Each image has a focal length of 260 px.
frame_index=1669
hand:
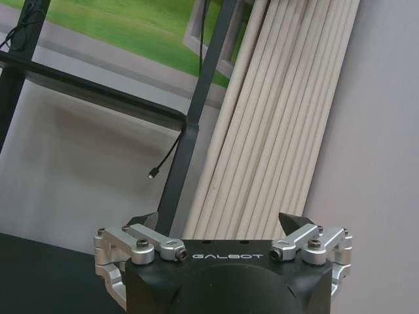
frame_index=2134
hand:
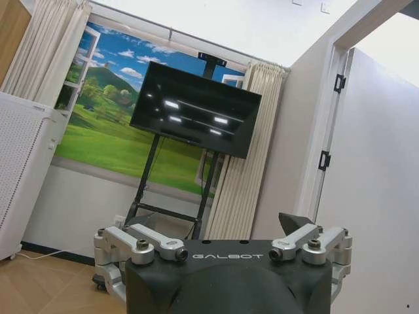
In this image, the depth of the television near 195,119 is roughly 2035 mm.
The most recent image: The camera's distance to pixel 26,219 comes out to 1732 mm.
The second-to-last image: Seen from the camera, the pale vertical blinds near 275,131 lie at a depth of 821 mm.
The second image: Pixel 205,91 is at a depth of 2068 mm.
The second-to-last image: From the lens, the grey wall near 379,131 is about 686 mm away.
